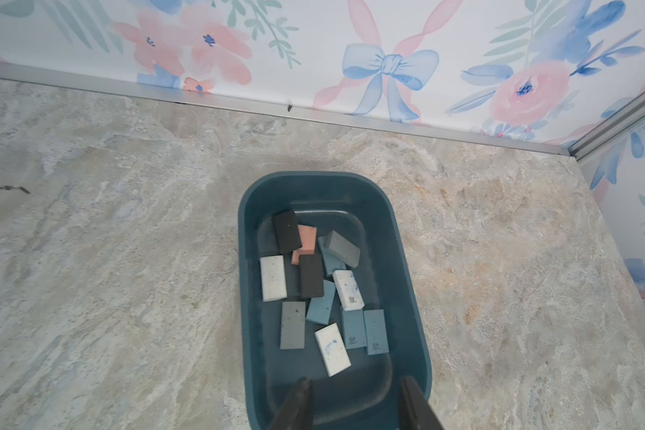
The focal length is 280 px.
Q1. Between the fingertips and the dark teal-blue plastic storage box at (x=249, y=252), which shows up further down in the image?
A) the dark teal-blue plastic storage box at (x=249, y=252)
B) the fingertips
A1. B) the fingertips

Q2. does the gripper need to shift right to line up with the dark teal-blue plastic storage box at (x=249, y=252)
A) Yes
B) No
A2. B) No

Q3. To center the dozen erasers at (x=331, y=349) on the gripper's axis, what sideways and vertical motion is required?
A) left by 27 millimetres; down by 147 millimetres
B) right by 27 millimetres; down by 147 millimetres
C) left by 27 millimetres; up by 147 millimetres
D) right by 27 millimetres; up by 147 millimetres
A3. A) left by 27 millimetres; down by 147 millimetres

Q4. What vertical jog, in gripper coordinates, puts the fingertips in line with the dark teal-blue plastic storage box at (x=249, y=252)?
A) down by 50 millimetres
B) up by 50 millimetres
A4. A) down by 50 millimetres

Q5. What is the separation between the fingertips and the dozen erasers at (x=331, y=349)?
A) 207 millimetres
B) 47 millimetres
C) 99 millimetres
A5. A) 207 millimetres

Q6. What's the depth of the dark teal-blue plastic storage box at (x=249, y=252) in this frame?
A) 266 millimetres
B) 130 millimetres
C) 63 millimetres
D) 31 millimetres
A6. A) 266 millimetres

